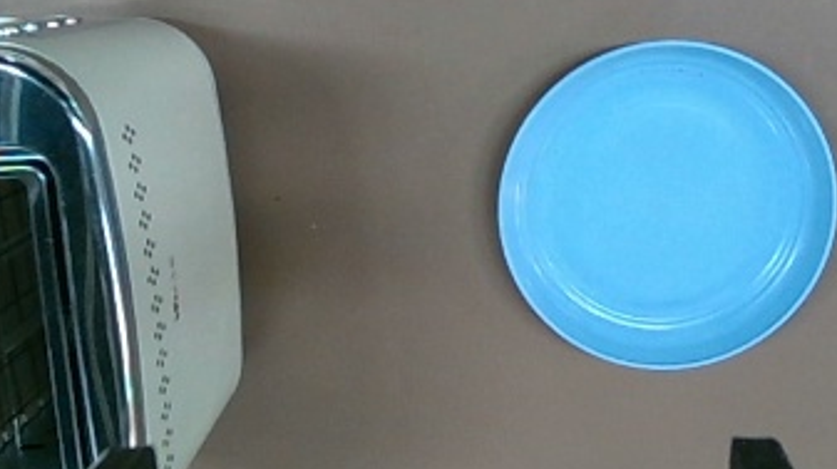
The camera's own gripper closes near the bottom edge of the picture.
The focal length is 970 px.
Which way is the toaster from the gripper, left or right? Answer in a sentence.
The lateral correction needed for the toaster is to the left.
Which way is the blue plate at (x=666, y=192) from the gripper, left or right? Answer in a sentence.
The lateral correction needed for the blue plate is to the right.
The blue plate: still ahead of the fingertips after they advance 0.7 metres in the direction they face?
no
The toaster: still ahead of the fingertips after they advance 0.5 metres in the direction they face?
no
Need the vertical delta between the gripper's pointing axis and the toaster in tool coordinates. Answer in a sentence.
The end-effector-frame vertical offset from the gripper line to the toaster comes out to 0.019 metres up.
